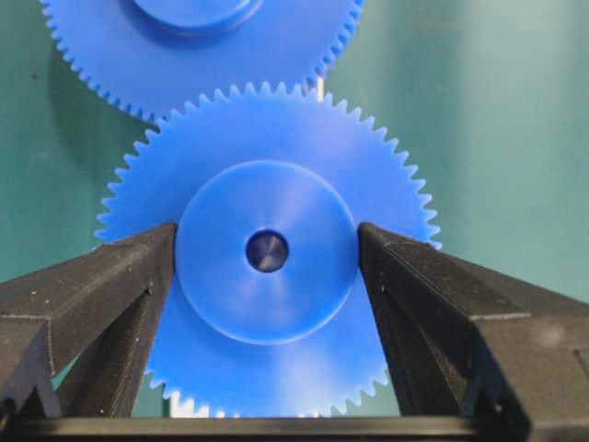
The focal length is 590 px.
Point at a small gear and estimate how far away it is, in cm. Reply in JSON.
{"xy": [267, 174], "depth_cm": 15.8}
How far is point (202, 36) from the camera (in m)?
0.168
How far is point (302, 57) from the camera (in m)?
0.170
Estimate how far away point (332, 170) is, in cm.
16.5
